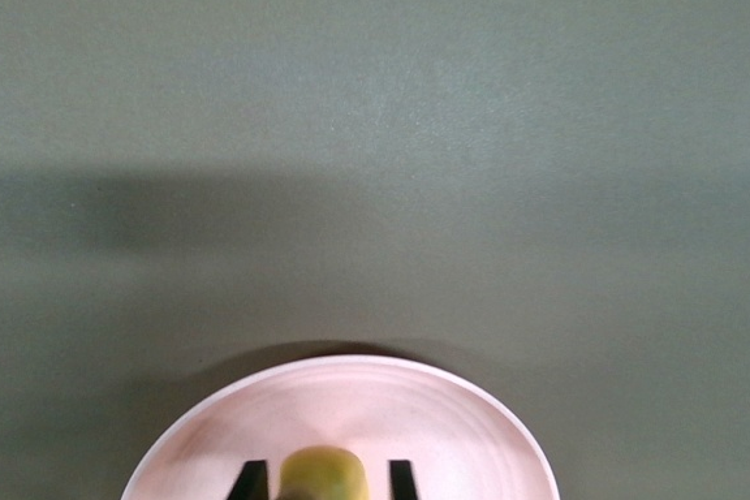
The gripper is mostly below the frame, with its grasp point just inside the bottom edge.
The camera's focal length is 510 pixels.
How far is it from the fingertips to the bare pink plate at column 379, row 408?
2.3 inches.
